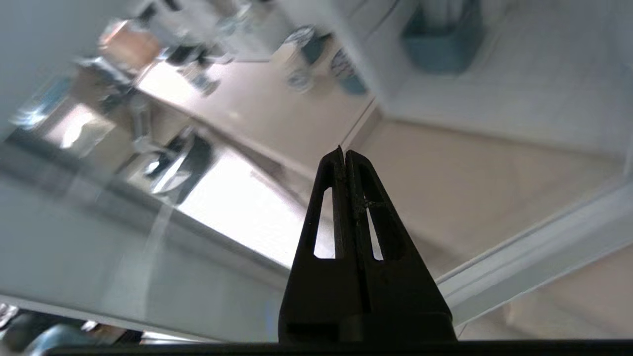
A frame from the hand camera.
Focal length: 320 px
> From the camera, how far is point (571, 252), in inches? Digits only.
13.2
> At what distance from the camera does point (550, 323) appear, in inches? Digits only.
25.9
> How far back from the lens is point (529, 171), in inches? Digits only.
15.6
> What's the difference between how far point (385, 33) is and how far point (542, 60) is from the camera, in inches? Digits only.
2.6
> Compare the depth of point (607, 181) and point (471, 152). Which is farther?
point (471, 152)
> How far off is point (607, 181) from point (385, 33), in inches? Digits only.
12.9
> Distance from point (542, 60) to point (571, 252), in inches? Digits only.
9.3
